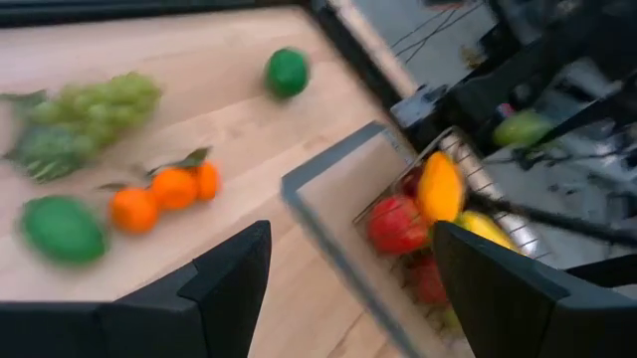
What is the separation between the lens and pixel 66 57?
353 mm

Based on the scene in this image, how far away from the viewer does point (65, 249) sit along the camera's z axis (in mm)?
247

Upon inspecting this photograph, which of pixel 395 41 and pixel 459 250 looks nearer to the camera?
pixel 459 250

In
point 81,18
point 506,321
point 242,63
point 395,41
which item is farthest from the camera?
point 395,41

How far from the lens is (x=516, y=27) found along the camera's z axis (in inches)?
40.02

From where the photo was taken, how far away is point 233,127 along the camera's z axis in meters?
0.43

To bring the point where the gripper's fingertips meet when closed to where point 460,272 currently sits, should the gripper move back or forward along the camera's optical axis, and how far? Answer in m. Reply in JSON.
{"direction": "back", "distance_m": 0.022}

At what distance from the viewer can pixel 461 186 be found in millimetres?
455

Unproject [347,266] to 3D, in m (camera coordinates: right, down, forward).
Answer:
(0.036, 0.113, 0.433)

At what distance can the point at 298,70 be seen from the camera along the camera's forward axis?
468 mm

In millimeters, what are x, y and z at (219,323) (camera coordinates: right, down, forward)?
(-22, 30, 68)

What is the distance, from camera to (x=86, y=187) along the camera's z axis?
30.9 cm

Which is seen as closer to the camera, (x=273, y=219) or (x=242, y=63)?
(x=273, y=219)

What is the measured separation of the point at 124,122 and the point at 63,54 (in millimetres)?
125

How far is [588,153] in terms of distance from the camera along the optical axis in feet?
3.28

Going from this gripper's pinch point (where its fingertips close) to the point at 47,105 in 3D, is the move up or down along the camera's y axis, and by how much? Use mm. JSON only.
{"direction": "up", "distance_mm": 88}

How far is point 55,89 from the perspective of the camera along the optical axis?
13.10 inches

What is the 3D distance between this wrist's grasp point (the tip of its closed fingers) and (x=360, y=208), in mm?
387

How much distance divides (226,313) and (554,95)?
4.250 feet

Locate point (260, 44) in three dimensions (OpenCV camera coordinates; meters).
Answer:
(-0.101, -0.229, 0.533)

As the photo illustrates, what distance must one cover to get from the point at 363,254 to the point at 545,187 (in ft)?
10.93

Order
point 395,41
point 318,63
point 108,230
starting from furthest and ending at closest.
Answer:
point 395,41 > point 318,63 > point 108,230

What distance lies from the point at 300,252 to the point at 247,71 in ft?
0.94

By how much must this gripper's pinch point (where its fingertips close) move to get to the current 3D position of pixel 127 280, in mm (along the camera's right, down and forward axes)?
(-188, 72, 185)

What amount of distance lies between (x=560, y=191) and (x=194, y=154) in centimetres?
380.4

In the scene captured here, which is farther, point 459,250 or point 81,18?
point 81,18

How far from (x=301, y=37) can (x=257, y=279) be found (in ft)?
1.94
